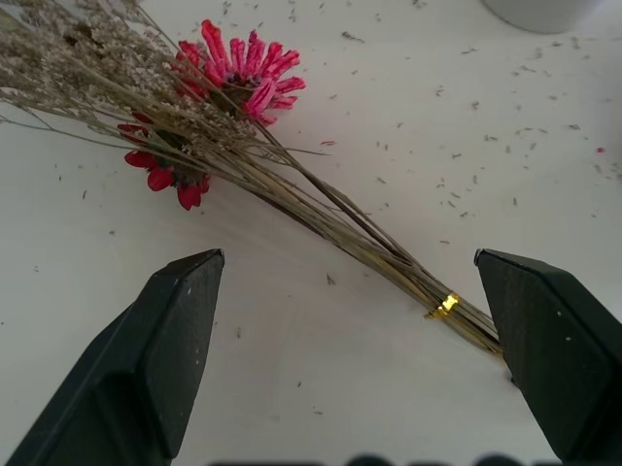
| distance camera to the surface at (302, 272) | 16.7 centimetres |
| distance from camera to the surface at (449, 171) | 18.6 centimetres |
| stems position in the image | (330, 210) |
